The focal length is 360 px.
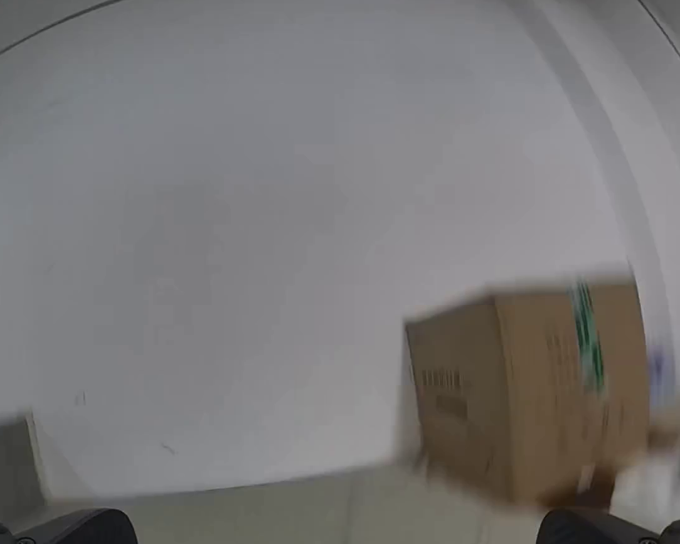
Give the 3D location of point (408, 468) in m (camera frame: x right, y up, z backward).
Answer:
(0.256, -0.708, -1.148)

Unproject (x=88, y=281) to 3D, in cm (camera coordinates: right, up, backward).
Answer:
(-98.6, 0.9, -118.4)

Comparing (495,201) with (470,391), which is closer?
(470,391)

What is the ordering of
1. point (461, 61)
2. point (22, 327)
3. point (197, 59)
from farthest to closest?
1. point (461, 61)
2. point (197, 59)
3. point (22, 327)

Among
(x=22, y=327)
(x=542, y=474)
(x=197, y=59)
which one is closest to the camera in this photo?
(x=542, y=474)

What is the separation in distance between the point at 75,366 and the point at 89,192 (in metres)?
0.74

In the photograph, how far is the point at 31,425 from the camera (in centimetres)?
93.7

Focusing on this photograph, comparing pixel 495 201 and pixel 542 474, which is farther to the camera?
pixel 495 201

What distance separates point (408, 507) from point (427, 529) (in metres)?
0.15

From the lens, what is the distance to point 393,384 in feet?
4.05

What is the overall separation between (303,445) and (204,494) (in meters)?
0.40

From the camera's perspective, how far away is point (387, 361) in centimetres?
125.5

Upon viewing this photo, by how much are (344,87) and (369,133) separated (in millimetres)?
297

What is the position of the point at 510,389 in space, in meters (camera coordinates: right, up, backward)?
(0.369, -0.238, -0.676)

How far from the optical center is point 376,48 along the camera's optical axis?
1703 millimetres

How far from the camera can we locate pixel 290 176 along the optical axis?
1.41 meters

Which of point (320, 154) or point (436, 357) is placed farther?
point (320, 154)

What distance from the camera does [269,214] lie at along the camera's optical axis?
1.35 meters

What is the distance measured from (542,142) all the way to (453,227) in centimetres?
86.4

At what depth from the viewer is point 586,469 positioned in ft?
2.08

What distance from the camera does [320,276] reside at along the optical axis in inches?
51.53

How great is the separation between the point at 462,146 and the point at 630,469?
4.750 feet

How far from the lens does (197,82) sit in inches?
59.48
